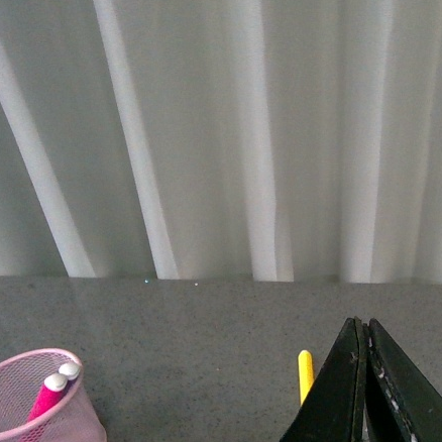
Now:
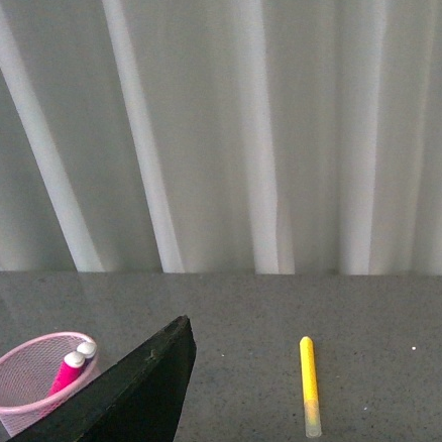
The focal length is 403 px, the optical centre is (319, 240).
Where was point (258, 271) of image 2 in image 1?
[256, 278]
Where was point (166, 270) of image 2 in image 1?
[160, 276]
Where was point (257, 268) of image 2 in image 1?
[255, 275]
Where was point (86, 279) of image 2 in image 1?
[77, 284]
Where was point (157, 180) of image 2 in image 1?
[151, 183]
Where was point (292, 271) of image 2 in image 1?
[291, 279]
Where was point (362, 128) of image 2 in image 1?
[366, 131]
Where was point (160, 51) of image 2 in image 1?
[154, 49]
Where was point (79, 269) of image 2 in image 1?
[70, 275]
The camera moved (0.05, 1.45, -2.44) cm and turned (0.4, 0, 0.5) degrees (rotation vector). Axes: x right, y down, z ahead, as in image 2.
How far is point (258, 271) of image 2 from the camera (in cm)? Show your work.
Match in image 1: (256, 278)
Lens distortion: small
With the camera's turn undone = (256, 278) rotated by (-0.4, 0, -0.5) degrees = (256, 281)
Parallax in y = 281 - 271 = 10 px
Pixels from centre = 281 - 240 = 41 px
Depth = (focal length * move down - pixels from centre * move ahead) / parallax = (403 * 1.45 - 41 * (-2.44)) / 10 = (584.35 - (-100.04)) / 10 = 684.39 / 10 = 68.4 cm
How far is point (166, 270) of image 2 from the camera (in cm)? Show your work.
Match in image 1: (160, 276)
Lens distortion: small
With the camera's turn undone = (160, 276) rotated by (-0.4, 0, -0.5) degrees = (160, 280)
Parallax in y = 280 - 270 = 10 px
Pixels from centre = 280 - 240 = 40 px
Depth = (focal length * move down - pixels from centre * move ahead) / parallax = (403 * 1.45 - 40 * (-2.44)) / 10 = (584.35 - (-97.6)) / 10 = 681.95 / 10 = 68.2 cm
